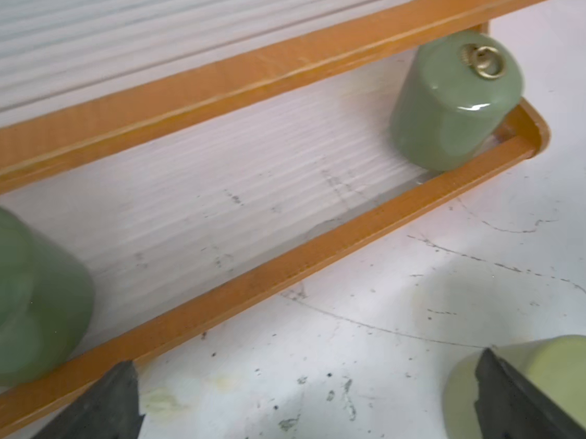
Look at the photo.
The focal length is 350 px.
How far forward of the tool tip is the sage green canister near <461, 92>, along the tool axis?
It's 6.4 in.
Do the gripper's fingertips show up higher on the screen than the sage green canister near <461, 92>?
No.
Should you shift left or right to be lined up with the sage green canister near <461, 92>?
Right, judging by the image.
